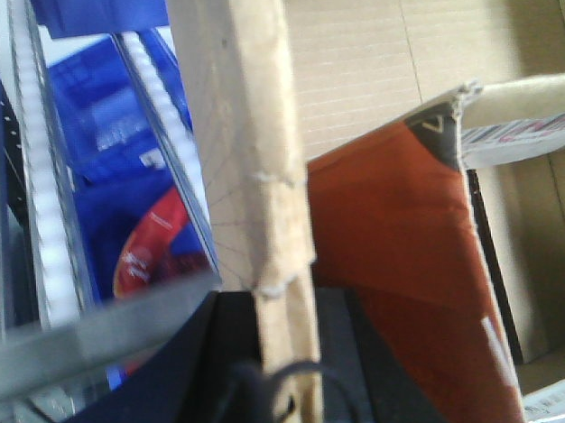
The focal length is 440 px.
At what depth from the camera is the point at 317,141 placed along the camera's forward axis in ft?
0.881

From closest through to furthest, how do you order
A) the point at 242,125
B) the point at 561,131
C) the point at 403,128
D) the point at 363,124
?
the point at 242,125
the point at 403,128
the point at 561,131
the point at 363,124

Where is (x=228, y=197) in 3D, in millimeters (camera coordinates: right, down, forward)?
(-13, -3, 110)

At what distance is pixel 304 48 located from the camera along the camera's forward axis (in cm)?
27.5

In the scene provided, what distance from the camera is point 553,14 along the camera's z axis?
1.076ft

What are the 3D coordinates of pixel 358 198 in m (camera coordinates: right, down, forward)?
(0.027, -0.005, 0.159)

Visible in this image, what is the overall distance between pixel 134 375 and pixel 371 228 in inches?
3.78

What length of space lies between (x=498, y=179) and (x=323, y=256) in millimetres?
166

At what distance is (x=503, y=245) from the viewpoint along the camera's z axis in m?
0.296

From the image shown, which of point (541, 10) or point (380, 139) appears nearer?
point (380, 139)

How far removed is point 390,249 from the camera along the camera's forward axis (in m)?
0.145

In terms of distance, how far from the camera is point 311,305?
0.246ft

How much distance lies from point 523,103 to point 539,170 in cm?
18.6

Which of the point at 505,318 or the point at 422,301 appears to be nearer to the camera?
the point at 422,301

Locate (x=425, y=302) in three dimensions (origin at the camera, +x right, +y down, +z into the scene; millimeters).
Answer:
(43, 27, 138)

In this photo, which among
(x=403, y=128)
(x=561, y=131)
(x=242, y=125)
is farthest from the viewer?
(x=561, y=131)

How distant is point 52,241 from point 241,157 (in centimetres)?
39.6

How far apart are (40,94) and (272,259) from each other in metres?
0.635

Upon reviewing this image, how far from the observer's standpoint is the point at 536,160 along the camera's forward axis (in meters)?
0.305

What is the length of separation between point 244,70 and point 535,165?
298mm

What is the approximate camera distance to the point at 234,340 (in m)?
0.087

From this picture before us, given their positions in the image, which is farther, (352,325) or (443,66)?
(443,66)

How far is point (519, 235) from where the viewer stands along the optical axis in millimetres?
300
